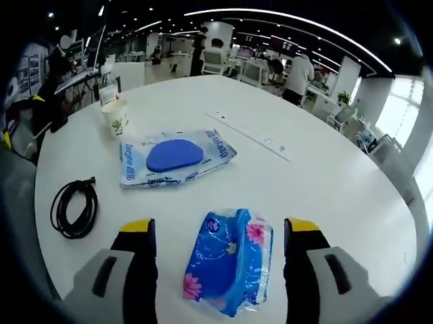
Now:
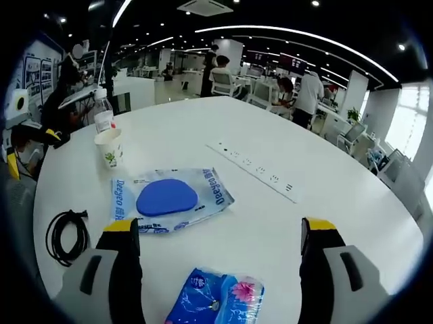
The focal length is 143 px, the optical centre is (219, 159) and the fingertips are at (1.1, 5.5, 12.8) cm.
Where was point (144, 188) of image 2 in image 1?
[152, 149]
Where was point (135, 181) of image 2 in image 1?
[143, 144]
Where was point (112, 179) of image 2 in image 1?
[121, 143]
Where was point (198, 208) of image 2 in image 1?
[205, 162]
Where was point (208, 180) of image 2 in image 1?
[212, 138]
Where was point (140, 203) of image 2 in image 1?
[150, 161]
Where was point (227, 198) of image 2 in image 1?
[230, 152]
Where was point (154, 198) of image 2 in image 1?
[163, 156]
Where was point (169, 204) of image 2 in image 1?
[177, 159]
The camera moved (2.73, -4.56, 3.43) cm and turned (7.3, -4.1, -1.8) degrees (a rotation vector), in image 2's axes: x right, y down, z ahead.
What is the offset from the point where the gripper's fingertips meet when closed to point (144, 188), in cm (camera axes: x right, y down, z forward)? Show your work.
In image 1: (152, 149)
Lens distortion: too large to triangulate
Estimated depth ≈ 23.7 cm
Right of the camera ≈ -13.9 cm
Down from the camera ≈ 5.5 cm
From the fingertips = (right, down, depth) - fingertips = (-13.9, 5.5, 23.7) - (1.1, 5.5, 12.8) = (-15.0, 0.0, 10.9) cm
Would closing now pinch that exact spot? no
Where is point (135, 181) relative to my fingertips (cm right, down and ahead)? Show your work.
In image 1: (143, 144)
Lens distortion: too large to triangulate
Estimated depth ≈ 24.5 cm
Right of the camera ≈ -16.4 cm
Down from the camera ≈ 4.5 cm
From the fingertips = (right, down, depth) - fingertips = (-16.4, 4.5, 24.5) - (1.1, 5.5, 12.8) = (-17.5, -1.0, 11.7) cm
Would closing now pinch that exact spot? no
